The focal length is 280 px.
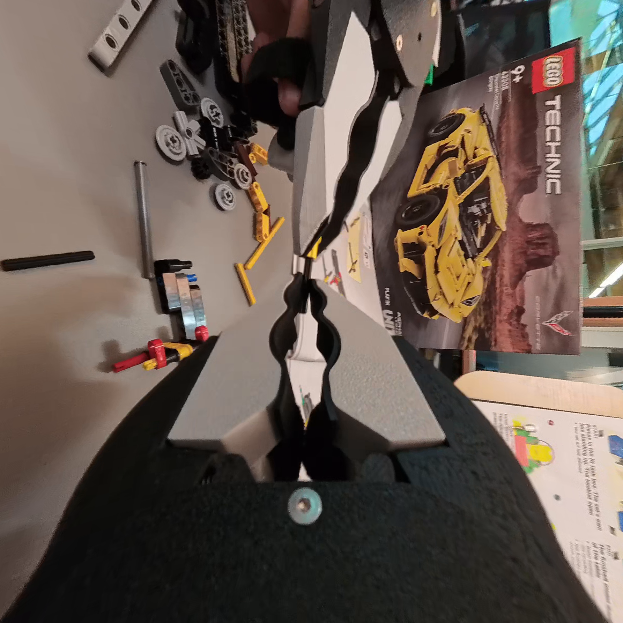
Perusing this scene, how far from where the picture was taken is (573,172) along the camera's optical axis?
1.144 ft

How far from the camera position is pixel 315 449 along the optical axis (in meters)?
0.177

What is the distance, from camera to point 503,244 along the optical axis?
38.8 centimetres

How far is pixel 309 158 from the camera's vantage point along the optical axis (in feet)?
0.422

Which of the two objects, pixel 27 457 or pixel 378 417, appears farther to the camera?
pixel 27 457

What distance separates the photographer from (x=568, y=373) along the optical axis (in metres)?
3.276

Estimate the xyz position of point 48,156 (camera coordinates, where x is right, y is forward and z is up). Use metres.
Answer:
(-0.117, 0.124, 0.069)

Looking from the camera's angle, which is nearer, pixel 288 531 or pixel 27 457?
pixel 288 531

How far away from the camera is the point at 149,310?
16.0 centimetres

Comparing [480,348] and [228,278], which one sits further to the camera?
[480,348]

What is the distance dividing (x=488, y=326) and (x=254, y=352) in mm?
417

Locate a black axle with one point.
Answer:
[305, 285]

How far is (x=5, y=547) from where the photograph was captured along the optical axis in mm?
110

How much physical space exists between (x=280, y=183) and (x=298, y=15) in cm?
13.7

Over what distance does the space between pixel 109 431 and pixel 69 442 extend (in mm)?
16

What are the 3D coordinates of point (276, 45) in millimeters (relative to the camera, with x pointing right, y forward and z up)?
(-16, 132, 125)

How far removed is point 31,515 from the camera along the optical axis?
117 mm

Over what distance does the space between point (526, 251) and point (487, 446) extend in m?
0.413
